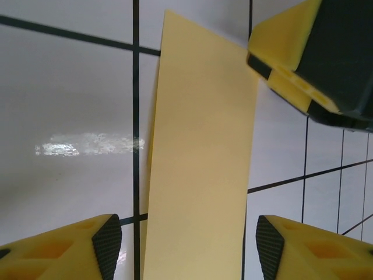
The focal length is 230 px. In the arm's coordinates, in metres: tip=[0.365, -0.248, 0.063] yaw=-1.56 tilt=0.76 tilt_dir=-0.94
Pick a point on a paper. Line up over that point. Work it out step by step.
Paper: pixel (201, 169)
Spot straight below the gripper: (133, 196)
Error right in the picture ≈ 0.051 m
Error up in the picture ≈ 0.010 m
Picture right, in the arm's axes = (cos(yaw), sin(yaw)) = (cos(-1.56), sin(-1.56)) = (0.011, -1.000)
Picture up, in the arm's axes = (-sin(yaw), cos(yaw)) = (1.000, 0.011)
Move = error right × picture right + error up × picture up = 0.051 × (0.011, -1.000) + 0.010 × (1.000, 0.011) = (0.011, -0.051) m
Target = tip + move = (0.365, -0.248) + (0.011, -0.051) = (0.376, -0.299) m
Length of the move = √(0.011² + (-0.051)²) = 0.052 m
Lined up before moving (within 0.02 m)? 0.052 ≥ 0.02, so no
